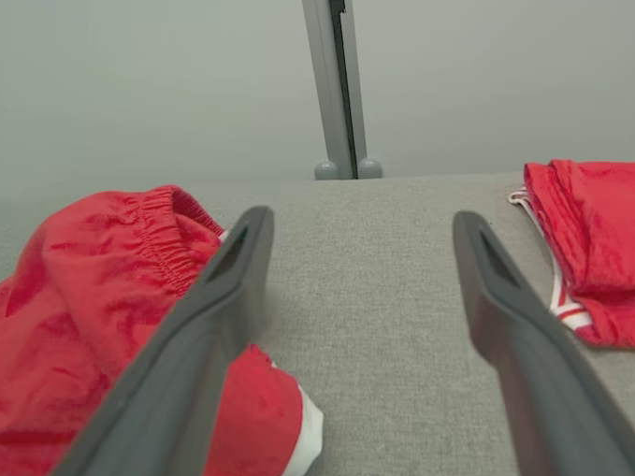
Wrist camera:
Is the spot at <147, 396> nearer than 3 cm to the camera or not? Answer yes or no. No
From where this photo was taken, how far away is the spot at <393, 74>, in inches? 24.6 in
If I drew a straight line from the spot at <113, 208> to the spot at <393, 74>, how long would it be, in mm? 485 mm
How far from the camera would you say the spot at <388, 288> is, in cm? 29.0 cm
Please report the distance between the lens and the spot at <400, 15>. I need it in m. 0.576 m
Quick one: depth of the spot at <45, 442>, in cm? 19.7 cm
